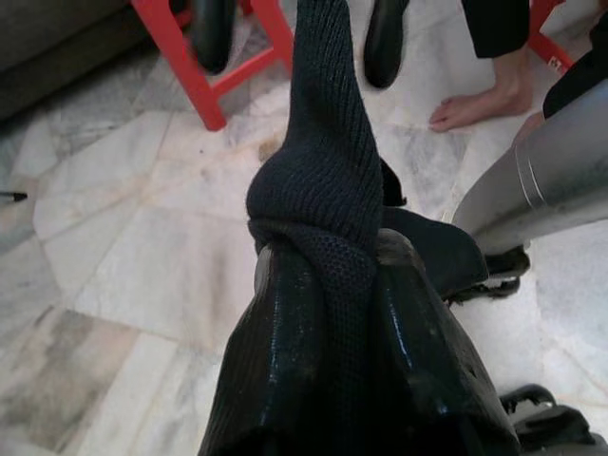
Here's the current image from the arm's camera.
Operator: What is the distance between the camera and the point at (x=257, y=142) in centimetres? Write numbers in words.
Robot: one hundred one centimetres
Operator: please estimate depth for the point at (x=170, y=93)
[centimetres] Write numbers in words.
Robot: one hundred fourteen centimetres
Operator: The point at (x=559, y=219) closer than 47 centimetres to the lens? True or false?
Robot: true
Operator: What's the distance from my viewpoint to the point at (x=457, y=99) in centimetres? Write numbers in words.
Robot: ninety-two centimetres
